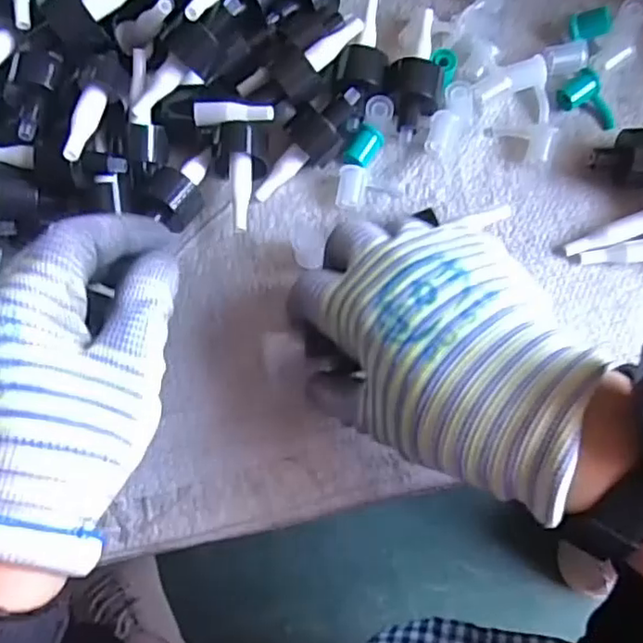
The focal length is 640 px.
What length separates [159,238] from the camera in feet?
0.98

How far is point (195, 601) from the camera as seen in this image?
2.208 feet

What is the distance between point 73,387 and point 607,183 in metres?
0.29

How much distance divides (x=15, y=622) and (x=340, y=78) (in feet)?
0.97

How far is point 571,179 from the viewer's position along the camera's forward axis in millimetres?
357

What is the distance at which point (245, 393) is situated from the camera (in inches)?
13.42

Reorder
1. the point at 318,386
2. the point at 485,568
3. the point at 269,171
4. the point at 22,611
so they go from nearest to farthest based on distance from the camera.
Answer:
the point at 22,611 → the point at 318,386 → the point at 269,171 → the point at 485,568

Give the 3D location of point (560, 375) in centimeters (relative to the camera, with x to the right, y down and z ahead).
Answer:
(8.5, 1.9, 22.4)

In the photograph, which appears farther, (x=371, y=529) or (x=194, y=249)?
(x=371, y=529)

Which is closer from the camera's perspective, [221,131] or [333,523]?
[221,131]

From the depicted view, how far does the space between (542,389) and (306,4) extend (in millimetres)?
260

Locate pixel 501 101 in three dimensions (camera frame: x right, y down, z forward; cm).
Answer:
(10.3, -12.5, 36.6)

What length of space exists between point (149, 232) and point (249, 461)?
0.13m

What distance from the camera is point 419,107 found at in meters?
0.35

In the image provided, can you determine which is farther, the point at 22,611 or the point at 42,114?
the point at 42,114

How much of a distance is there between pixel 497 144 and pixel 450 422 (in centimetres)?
19.6

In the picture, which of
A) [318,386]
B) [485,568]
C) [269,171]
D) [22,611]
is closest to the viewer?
[22,611]

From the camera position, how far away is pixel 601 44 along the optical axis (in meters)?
0.37

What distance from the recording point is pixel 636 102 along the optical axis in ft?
1.20

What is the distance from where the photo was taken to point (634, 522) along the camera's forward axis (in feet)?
0.71

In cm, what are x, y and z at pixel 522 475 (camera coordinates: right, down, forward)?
(7.1, 5.5, 22.4)

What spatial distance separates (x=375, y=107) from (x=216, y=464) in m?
0.21

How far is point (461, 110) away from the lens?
14.06 inches
